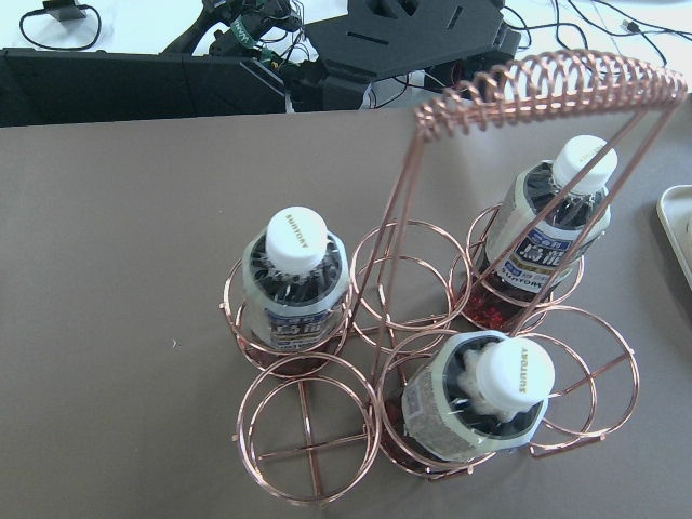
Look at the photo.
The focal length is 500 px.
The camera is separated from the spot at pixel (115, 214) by 19.4in.
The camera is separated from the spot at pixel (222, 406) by 16.3in.
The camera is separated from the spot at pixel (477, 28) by 24.8in.
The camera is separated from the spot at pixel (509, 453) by 16.2in.
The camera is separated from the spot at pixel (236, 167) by 20.8in.
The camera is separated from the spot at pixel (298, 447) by 15.9in.
